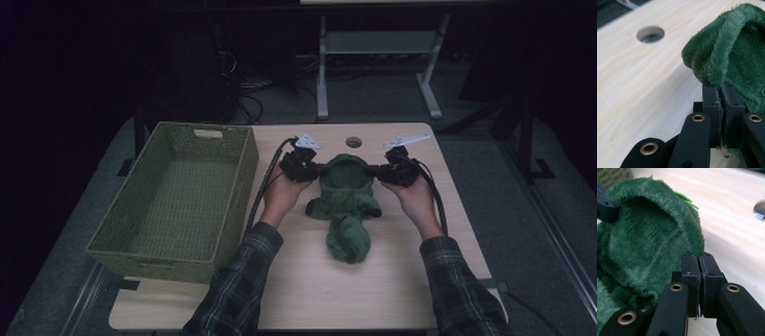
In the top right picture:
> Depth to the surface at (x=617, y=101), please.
about 21.3 cm
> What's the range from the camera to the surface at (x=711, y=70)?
about 9.5 cm
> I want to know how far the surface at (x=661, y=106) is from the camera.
about 20.2 cm
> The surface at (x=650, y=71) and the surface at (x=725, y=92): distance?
about 16.7 cm
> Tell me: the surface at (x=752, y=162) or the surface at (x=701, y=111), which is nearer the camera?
the surface at (x=752, y=162)
